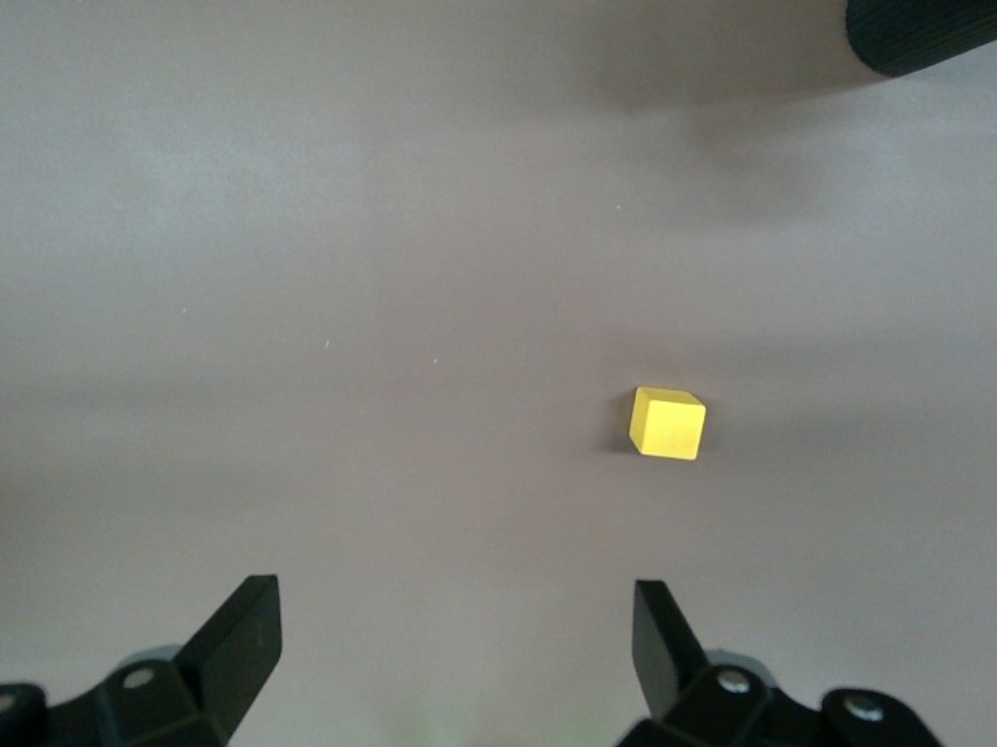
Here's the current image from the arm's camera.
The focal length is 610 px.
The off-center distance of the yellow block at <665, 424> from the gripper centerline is 15.3 cm right.
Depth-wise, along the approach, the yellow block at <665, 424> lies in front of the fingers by 34.9 cm.
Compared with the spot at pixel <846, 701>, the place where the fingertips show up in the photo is higher.
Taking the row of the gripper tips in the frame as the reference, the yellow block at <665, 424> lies above it.
